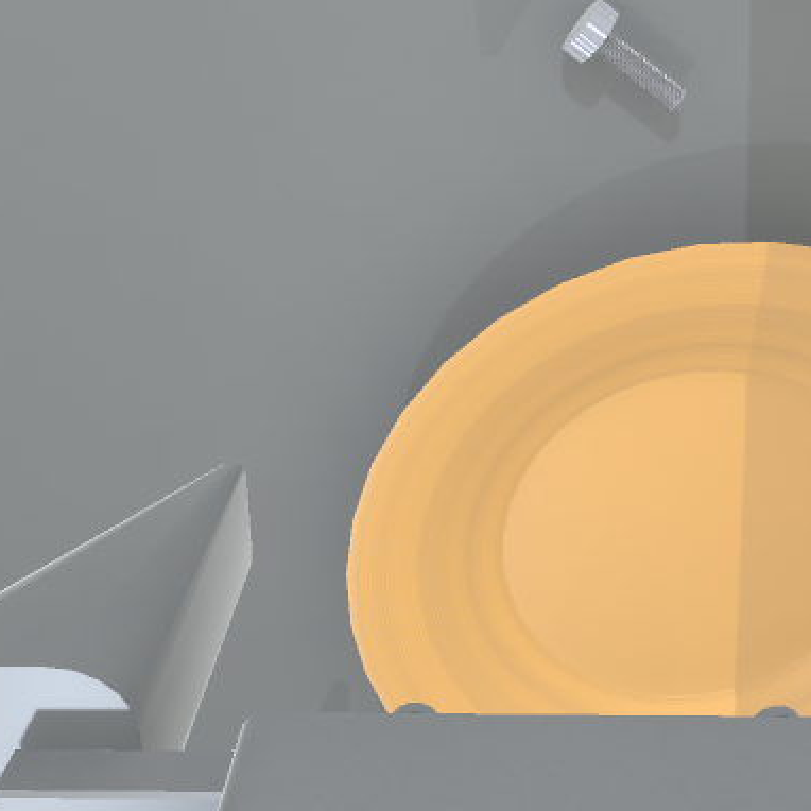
**Along the approach vector, what's the offset from the TCP to the plate @ (x=686, y=489)? A rough figure will do.**
8 centimetres

**tool tip to the bolt @ (x=618, y=52), distance please
A rough figure will do.**
10 centimetres

**Operator question: is the plate @ (x=686, y=489) on the right of the gripper?**
Yep

**Tell me the sideways distance I'd have to cover to line up with the surface at (x=487, y=11). A rough figure will do.**
Left by 1 centimetre

